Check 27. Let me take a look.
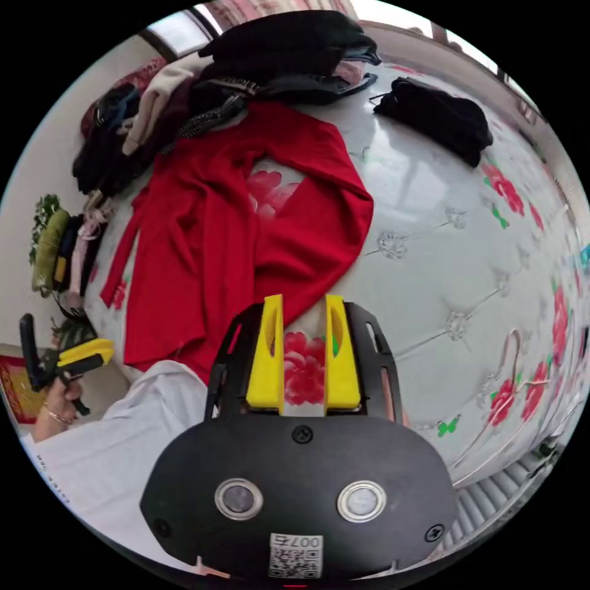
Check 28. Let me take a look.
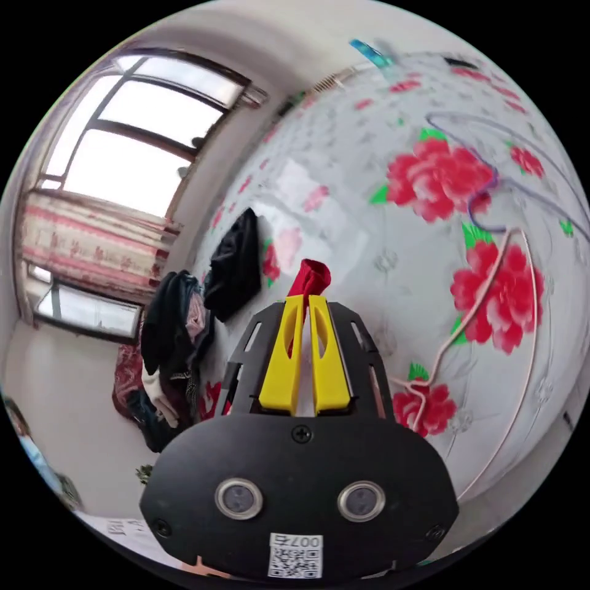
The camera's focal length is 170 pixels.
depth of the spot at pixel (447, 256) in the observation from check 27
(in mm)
roughly 144 mm
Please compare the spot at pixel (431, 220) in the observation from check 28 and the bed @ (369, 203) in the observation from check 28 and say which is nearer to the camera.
the spot at pixel (431, 220) in the observation from check 28
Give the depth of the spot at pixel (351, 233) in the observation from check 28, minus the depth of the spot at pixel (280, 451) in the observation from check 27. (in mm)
232 mm
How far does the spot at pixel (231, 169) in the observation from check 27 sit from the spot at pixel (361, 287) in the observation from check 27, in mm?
roughly 261 mm
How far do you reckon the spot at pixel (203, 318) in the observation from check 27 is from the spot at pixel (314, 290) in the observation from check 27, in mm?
roughly 133 mm
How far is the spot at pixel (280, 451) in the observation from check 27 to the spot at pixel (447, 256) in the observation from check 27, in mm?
roughly 225 mm
